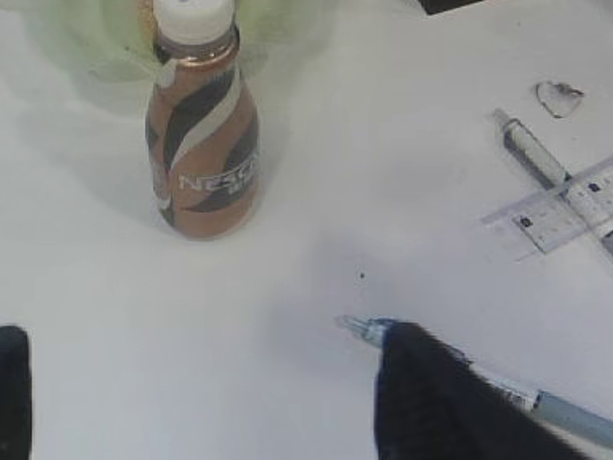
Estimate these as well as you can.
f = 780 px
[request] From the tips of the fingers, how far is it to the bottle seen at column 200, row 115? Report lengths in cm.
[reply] 23.6 cm.
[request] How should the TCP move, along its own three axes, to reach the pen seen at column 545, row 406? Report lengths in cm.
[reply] Right by 16.2 cm, down by 16.1 cm, forward by 20.5 cm.
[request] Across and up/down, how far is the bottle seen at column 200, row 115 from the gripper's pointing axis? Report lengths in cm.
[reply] Right by 0.1 cm, down by 2.8 cm.
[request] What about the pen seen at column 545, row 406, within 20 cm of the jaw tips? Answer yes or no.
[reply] No.
